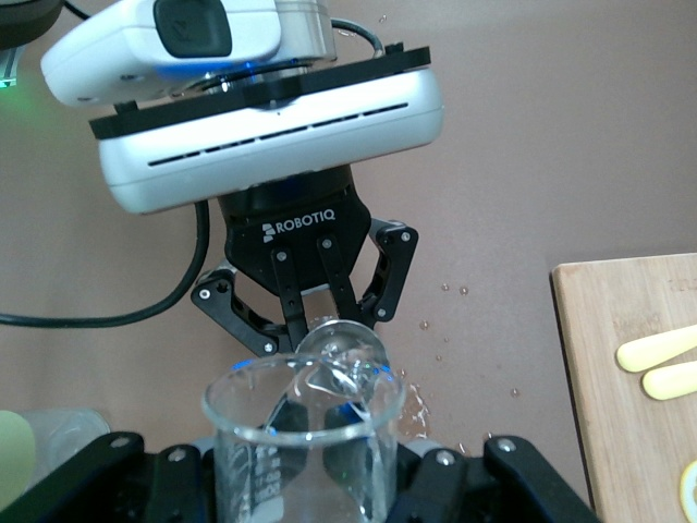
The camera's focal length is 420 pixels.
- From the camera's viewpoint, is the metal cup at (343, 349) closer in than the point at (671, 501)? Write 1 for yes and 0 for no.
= 1
